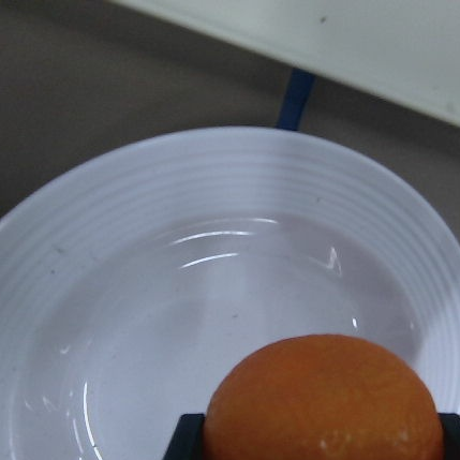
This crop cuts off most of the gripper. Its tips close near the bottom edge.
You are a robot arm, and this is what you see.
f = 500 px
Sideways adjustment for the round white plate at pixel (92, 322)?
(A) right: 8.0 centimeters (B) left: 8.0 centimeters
(B)
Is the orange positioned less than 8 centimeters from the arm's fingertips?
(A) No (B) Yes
(B)
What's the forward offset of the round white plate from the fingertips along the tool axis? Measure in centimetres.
2.4 centimeters
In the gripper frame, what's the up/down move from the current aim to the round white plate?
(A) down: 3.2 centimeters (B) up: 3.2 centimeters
(B)
